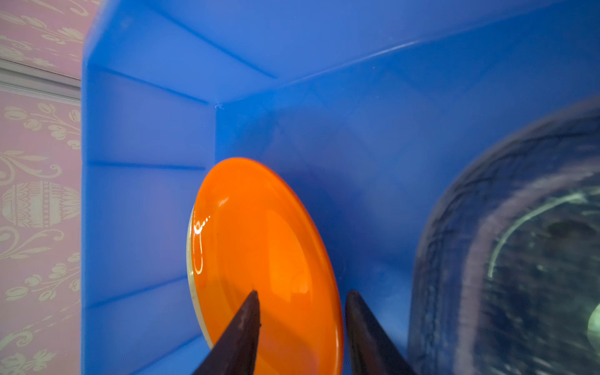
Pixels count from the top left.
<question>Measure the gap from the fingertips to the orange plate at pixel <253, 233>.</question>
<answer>approx. 70 millimetres</answer>
